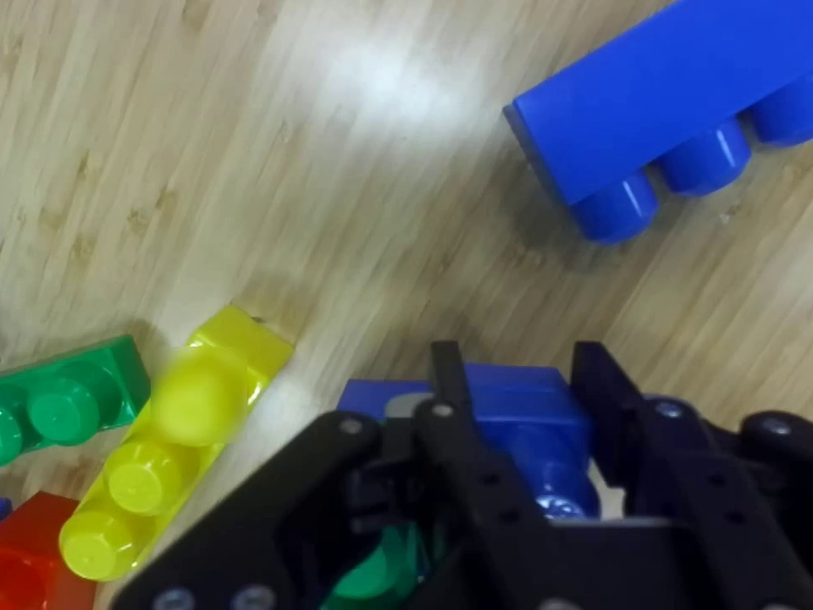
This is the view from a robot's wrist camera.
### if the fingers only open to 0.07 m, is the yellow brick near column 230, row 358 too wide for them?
no

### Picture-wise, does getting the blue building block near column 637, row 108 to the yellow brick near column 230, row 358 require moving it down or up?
down

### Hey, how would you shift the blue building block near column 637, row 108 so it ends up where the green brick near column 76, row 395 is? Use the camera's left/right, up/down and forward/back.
0.182 m left / 0.089 m down / 0.027 m forward

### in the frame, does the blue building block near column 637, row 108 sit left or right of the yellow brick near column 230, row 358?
right

